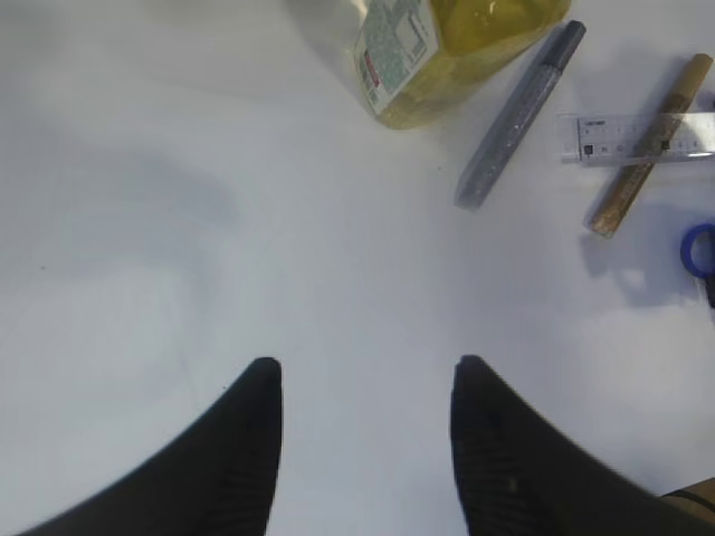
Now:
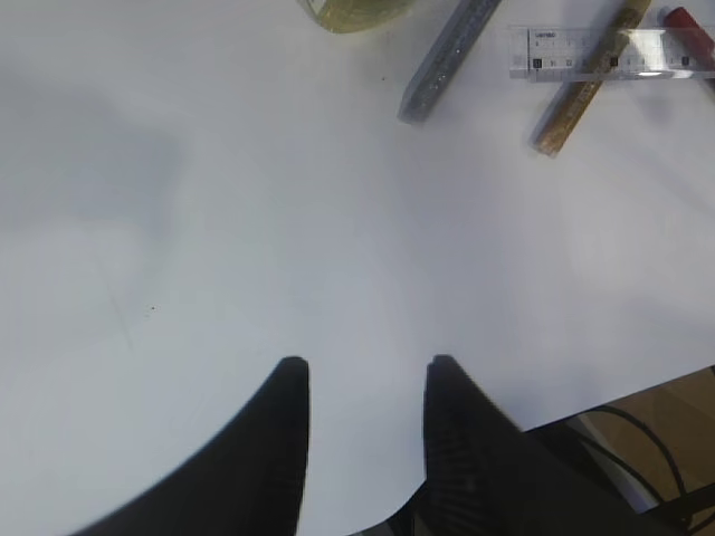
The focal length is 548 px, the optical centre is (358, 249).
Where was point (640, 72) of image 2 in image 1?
[692, 153]
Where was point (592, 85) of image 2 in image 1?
[644, 168]
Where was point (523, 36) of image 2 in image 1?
[573, 125]
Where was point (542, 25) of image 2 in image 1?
[591, 113]
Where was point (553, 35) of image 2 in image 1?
[603, 122]
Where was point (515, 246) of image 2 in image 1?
[575, 326]
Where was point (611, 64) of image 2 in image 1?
[663, 147]
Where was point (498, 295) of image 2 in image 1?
[560, 376]
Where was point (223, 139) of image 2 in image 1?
[292, 229]
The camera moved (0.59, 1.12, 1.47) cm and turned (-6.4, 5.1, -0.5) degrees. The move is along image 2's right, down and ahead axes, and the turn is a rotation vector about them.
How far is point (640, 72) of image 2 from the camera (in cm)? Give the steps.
In image 1: (692, 153)
Lens distortion: small
Without the rotation = (692, 153) rotated by (6.4, -5.1, 0.5) degrees = (637, 97)
Shift in y = 97 − 72 = 25 px
Pixels from centre = 97 − 249 = -152 px
Depth = (focal length × move down − pixels from centre × move ahead) ÷ shift = (548 × 1.12 − (-152) × 1.47) ÷ 25 = (613.76 − (-223.44)) ÷ 25 = 837.2 ÷ 25 = 33.5 cm
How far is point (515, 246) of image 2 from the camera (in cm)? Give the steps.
In image 1: (575, 326)
Lens distortion: small
Without the rotation = (575, 326) rotated by (6.4, -5.1, 0.5) degrees = (518, 264)
Shift in y = 264 − 246 = 18 px
Pixels from centre = 264 − 249 = 15 px
Depth = (focal length × move down − pixels from centre × move ahead) ÷ shift = (548 × 1.12 − 15 × 1.47) ÷ 18 = (613.76 − 22.05) ÷ 18 = 591.71 ÷ 18 = 32.9 cm
